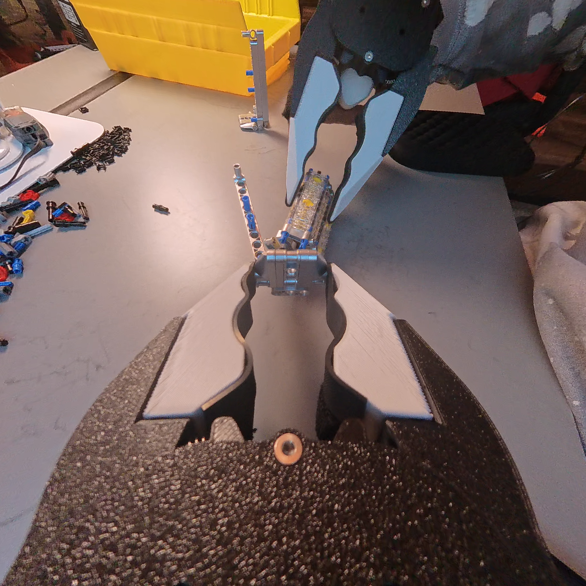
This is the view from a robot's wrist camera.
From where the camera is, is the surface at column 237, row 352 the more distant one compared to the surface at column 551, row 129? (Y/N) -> N
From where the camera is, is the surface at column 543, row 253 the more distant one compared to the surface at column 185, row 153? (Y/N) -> N
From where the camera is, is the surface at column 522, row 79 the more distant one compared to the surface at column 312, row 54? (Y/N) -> Y
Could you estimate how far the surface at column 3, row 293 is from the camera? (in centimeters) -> 18.9
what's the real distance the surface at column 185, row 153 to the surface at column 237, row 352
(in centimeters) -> 31.9
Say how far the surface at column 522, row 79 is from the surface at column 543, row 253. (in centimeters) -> 106.9
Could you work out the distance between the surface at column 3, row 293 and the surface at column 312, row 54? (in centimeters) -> 29.2
